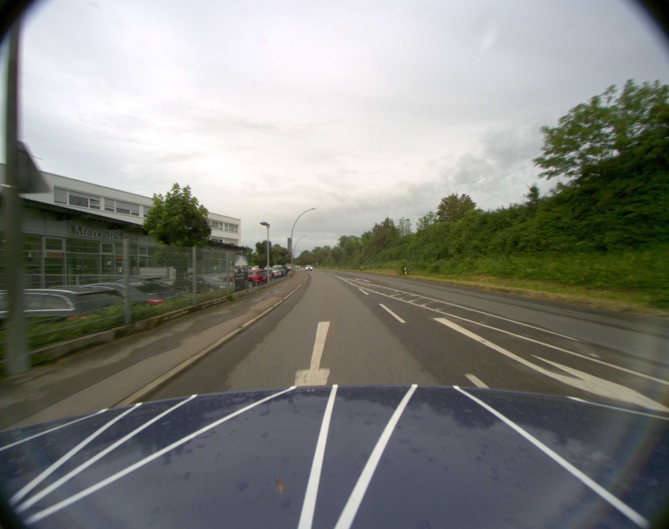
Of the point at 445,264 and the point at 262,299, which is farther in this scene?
the point at 445,264

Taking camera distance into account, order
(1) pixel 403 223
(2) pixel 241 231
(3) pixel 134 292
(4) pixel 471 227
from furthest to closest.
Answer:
(2) pixel 241 231, (1) pixel 403 223, (4) pixel 471 227, (3) pixel 134 292

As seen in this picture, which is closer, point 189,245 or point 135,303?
point 135,303

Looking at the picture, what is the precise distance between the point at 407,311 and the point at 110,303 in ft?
26.1

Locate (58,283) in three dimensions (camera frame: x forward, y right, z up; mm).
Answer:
(3954, -4665, -281)

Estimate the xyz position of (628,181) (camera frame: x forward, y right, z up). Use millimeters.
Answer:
(10305, 12842, 3764)

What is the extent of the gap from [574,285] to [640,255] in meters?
2.39

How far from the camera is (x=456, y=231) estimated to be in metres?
22.5

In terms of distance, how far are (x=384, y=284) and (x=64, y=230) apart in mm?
21525

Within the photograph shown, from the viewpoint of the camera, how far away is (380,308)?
8.81 meters

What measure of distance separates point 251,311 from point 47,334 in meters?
4.86

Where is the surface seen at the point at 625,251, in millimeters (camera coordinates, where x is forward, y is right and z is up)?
(9477, 11702, 632)

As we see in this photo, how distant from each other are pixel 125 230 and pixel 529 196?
3055 cm

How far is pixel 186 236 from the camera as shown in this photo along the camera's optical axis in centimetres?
1095

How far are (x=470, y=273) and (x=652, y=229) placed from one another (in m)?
8.87

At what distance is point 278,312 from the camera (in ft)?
28.6

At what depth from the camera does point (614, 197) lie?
986 cm

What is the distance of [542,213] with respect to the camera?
14.2 metres

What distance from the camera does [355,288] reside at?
16230mm

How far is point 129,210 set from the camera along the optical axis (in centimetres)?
2974

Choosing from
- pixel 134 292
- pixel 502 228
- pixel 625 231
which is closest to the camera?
pixel 134 292

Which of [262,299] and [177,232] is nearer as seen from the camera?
[177,232]

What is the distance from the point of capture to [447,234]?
79.9ft
